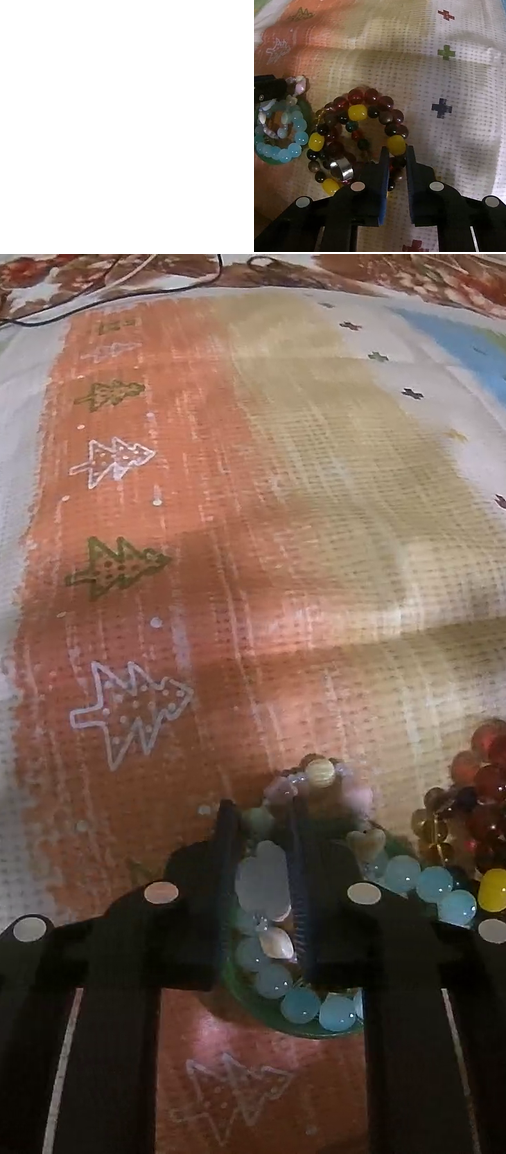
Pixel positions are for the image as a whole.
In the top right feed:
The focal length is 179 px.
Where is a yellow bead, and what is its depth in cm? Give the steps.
Location: (396, 144)
Edges: (393, 135), (399, 155)
Span in the image = sqrt((399 - 393)^2 + (155 - 135)^2) = 21 px
Actual span: about 1.4 cm
Depth = focal length * actual span / span in the image = 179 * 1.4 / 21 = 11.9 cm
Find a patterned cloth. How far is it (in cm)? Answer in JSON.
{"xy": [472, 66], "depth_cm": 15.1}
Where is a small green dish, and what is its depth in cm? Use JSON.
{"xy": [305, 106], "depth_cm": 14.8}
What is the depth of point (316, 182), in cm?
12.8
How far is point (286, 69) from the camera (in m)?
0.160
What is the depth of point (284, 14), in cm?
19.0
